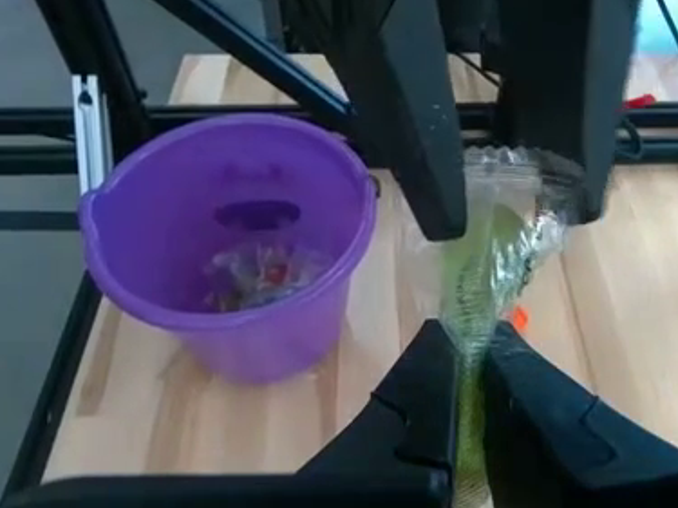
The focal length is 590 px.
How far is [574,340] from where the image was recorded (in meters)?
0.429

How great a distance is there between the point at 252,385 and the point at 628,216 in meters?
0.354

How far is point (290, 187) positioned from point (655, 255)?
0.311m

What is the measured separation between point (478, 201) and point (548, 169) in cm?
1.5

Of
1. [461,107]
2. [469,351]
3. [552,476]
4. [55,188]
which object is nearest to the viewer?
[552,476]

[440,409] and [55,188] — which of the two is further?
[55,188]

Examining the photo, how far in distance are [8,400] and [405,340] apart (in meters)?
1.244

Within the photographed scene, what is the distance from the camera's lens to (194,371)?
1.449 feet

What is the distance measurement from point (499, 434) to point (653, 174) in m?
0.543

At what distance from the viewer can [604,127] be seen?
0.099 metres

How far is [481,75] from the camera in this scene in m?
0.645

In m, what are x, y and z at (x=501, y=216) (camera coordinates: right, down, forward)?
(0.030, -0.007, 0.105)

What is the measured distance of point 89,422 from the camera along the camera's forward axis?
1.390ft

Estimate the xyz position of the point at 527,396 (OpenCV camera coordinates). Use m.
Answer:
(0.024, 0.018, 0.072)

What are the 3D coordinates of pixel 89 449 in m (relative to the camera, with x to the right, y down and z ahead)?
(-0.162, 0.129, 0.411)

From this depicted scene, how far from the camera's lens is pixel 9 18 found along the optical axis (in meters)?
2.717

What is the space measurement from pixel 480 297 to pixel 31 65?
2.749 meters

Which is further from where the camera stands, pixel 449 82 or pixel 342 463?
pixel 449 82

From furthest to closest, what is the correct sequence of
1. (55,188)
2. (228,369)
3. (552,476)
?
(55,188) > (228,369) > (552,476)

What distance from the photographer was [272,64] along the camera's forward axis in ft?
1.631

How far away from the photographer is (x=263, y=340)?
34.4 cm

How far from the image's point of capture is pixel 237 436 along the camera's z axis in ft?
1.337
